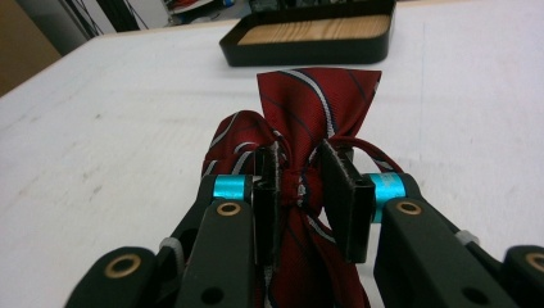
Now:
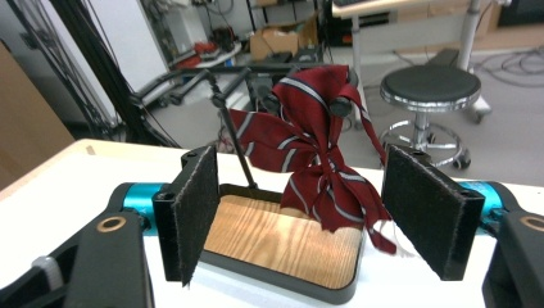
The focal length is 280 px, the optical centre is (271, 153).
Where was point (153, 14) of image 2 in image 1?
out of view
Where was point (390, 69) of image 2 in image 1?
out of view
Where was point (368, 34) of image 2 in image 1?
out of view
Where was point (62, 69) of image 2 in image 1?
out of view
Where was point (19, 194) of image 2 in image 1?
[53, 69]
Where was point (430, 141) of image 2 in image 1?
hidden
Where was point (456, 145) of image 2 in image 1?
hidden
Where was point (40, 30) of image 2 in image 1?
out of view
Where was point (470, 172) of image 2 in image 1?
hidden
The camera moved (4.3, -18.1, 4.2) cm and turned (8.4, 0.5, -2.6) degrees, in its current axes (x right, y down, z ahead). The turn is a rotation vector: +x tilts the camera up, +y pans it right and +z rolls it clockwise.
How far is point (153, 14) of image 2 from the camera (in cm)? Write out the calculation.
Match in image 1: out of view, so can't triangulate
Depth ≈ 258.5 cm
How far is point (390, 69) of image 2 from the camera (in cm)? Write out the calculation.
Match in image 1: out of view, so can't triangulate
Depth ≈ 206.0 cm
